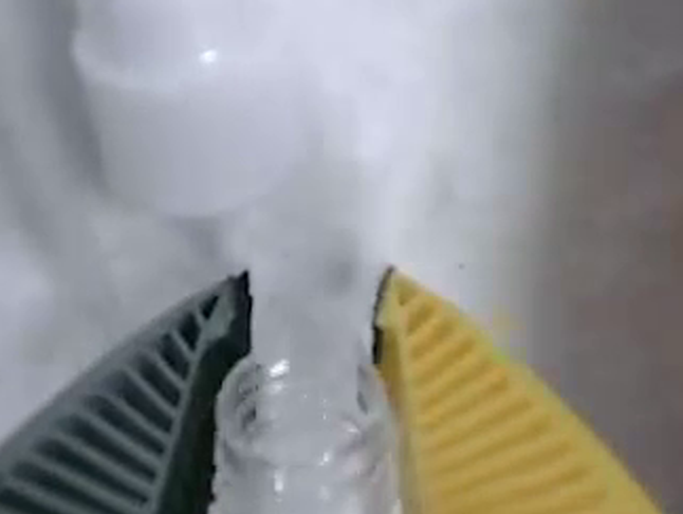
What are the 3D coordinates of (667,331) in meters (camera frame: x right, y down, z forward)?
(0.046, 0.010, 0.140)

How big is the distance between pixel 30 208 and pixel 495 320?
66 mm

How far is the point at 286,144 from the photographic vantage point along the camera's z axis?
11.9 centimetres

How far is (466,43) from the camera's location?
11.4 centimetres

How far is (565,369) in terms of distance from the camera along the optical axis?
0.472 feet

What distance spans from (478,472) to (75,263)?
62 mm

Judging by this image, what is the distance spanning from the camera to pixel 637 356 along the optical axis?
0.142 meters

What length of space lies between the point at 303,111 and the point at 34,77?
3.3 centimetres

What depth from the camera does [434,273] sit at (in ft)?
0.438

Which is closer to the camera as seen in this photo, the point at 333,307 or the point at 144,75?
the point at 144,75

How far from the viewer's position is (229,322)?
0.119 metres

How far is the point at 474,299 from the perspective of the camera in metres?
0.136

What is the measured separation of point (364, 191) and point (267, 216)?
0.044 feet

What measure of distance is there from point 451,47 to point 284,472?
5.3 cm

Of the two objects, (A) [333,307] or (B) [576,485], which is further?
(A) [333,307]

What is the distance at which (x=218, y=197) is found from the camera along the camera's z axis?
11.9 centimetres

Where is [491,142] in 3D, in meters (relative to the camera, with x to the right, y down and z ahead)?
(0.019, -0.014, 0.122)

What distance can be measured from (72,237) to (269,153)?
31 mm

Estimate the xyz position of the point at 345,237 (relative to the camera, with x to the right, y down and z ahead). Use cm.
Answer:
(0.1, -0.3, 13.0)

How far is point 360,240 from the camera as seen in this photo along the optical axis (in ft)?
0.426
